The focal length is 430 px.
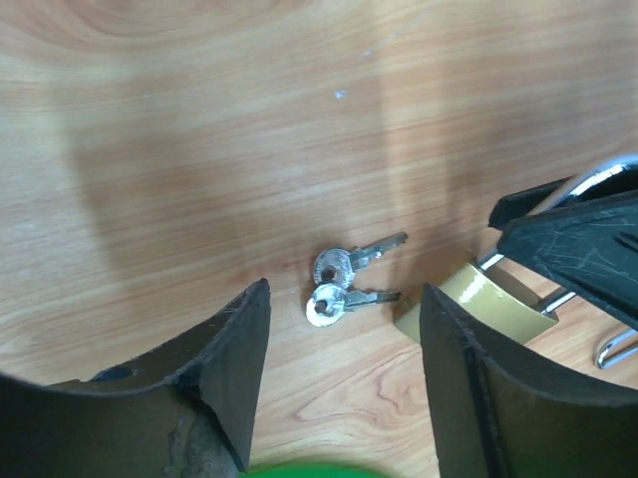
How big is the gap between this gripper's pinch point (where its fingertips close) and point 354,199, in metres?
0.040

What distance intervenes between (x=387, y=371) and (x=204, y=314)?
0.089 m

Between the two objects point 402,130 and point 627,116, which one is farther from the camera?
point 627,116

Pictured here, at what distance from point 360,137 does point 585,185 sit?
8.4 centimetres

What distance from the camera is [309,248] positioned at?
0.168 m

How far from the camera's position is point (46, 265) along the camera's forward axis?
0.136m

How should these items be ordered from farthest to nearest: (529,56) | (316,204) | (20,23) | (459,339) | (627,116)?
(627,116), (529,56), (316,204), (20,23), (459,339)

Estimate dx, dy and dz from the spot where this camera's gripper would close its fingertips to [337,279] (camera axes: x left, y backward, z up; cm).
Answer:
(0.2, -2.3, 0.3)

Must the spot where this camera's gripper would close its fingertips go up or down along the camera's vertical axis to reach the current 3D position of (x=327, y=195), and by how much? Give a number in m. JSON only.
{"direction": "up", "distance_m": 0.035}

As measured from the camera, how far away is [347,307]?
0.582 ft

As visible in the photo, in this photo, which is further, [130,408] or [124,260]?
[124,260]

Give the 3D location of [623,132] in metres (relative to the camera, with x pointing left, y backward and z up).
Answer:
(-0.165, -0.221, 0.058)

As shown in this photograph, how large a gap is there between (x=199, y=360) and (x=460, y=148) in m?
0.144

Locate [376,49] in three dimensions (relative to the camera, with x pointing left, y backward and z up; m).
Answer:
(-0.021, -0.158, 0.070)

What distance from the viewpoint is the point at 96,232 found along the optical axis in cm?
13.9

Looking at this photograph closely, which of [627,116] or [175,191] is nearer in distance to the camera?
[175,191]

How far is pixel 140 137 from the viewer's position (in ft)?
0.450

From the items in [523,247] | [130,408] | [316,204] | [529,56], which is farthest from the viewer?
[529,56]

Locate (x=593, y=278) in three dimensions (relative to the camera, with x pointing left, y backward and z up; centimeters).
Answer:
(-9.3, -13.8, -1.3)

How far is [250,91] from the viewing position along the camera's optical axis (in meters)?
0.146

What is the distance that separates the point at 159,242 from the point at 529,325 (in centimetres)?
14.9

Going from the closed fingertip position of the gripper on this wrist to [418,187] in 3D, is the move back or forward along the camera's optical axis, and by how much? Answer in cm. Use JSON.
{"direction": "forward", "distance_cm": 3.0}

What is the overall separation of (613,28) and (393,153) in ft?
0.449

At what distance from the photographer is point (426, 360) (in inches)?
5.22

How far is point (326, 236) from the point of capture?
0.169m

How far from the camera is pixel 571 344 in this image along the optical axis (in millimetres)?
247

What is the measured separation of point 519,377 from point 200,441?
0.187 ft
